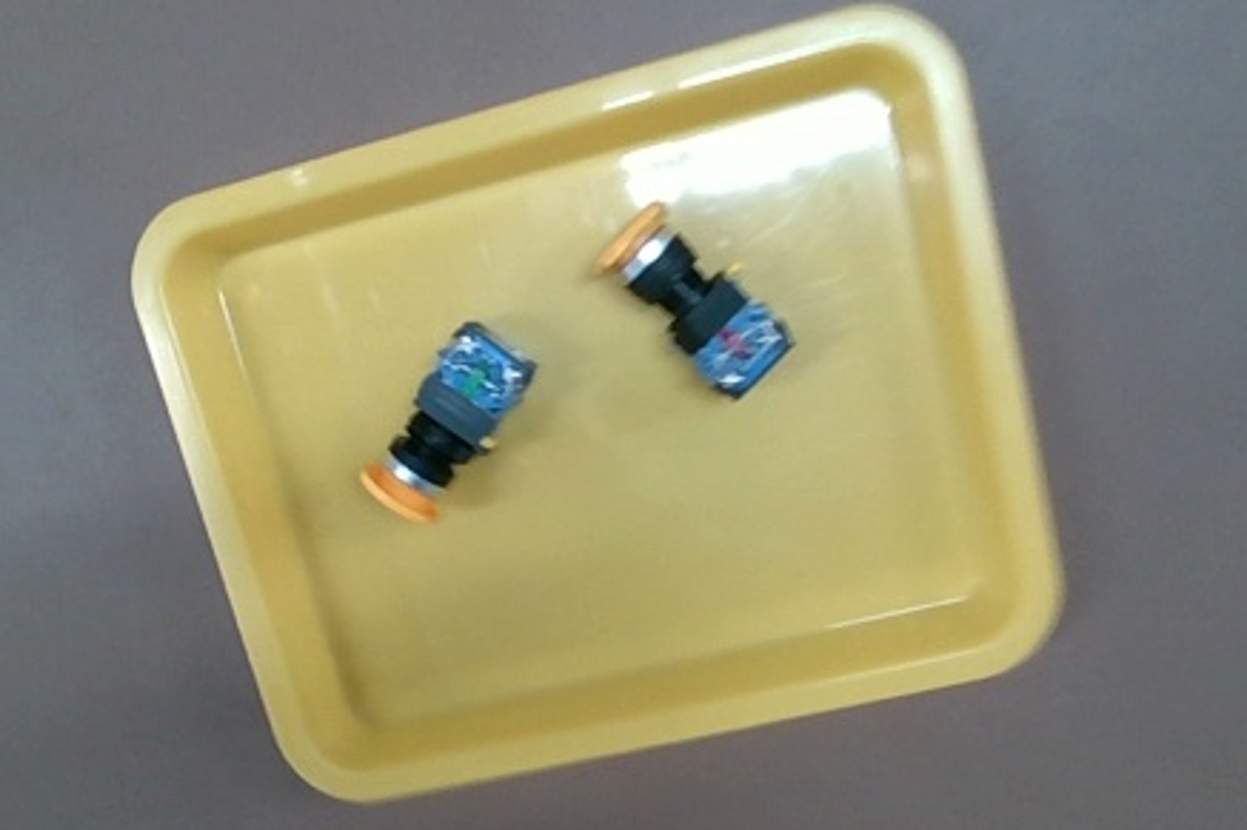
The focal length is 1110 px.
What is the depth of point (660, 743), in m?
0.462
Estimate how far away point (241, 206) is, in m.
0.432
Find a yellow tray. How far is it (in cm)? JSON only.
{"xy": [677, 563], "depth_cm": 47.4}
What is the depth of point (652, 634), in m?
0.481
